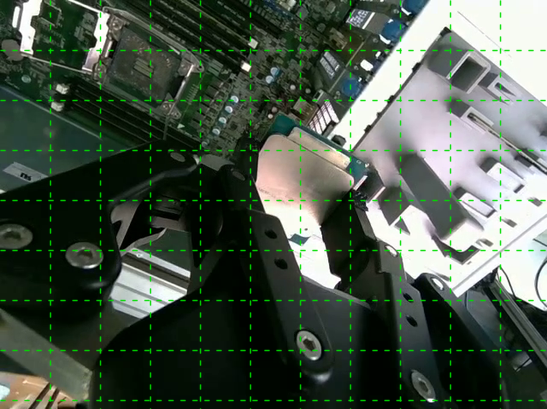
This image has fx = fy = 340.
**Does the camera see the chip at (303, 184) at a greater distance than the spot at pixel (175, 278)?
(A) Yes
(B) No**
B

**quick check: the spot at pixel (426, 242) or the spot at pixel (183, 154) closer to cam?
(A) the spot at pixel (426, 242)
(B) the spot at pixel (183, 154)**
B

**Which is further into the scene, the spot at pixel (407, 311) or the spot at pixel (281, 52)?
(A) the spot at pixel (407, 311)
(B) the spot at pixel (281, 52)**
B

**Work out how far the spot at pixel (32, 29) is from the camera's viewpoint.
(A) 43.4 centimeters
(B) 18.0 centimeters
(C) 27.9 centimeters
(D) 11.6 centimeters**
C

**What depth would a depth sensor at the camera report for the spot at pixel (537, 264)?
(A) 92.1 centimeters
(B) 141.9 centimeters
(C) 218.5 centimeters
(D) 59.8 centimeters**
B

